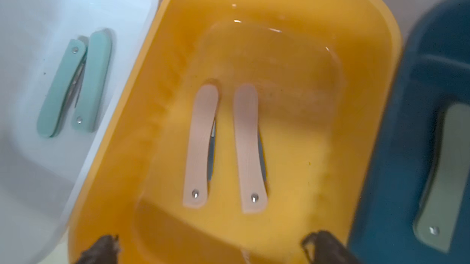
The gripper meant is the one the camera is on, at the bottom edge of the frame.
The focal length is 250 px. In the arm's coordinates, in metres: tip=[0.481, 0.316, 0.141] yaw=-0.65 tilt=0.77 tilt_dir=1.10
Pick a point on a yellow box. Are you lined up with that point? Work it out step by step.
Yellow box: pixel (286, 28)
Spot straight below the gripper: (234, 223)
Error right in the image ~ 0.050 m
Error up in the image ~ 0.152 m
Image right, in the arm's axes = (cos(yaw), sin(yaw)) = (cos(-0.65), sin(-0.65)) = (0.796, -0.605)
Image up, in the arm's axes = (-sin(yaw), cos(yaw)) = (0.605, 0.796)
Move = error right * image right + error up * image up = 0.050 * (0.796, -0.605) + 0.152 * (0.605, 0.796) = (0.132, 0.091) m
Goal = tip + move = (0.481, 0.316) + (0.132, 0.091) = (0.613, 0.407) m
Distance to move = sqrt(0.132**2 + 0.091**2) = 0.160 m
Lined up (within 0.02 m)? 0.160 >= 0.02, so no
